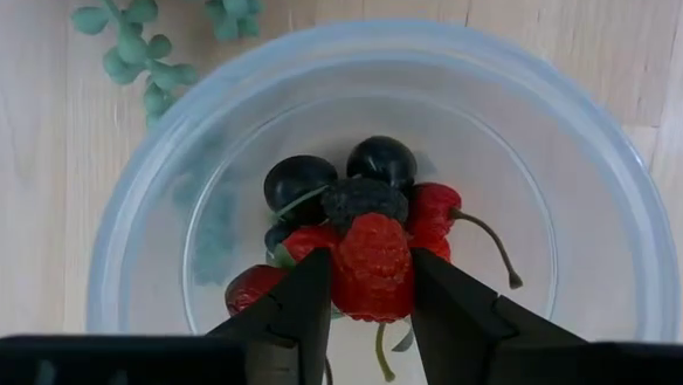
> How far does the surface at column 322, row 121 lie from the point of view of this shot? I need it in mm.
~147 millimetres
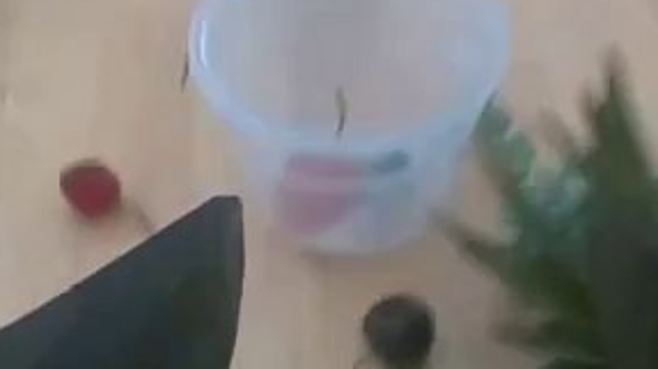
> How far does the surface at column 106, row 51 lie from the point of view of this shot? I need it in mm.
~368 millimetres
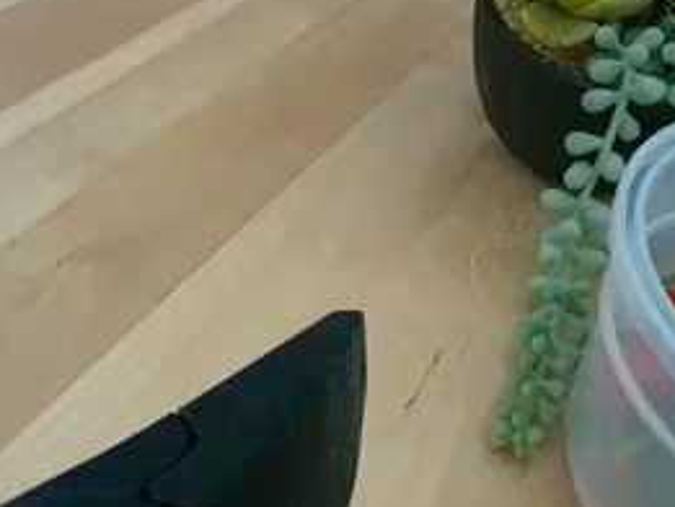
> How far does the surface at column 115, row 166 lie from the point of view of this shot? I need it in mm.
~287 millimetres
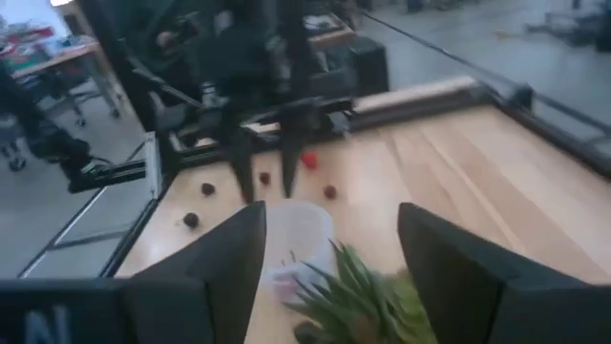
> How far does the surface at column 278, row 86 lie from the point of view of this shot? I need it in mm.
~259 millimetres
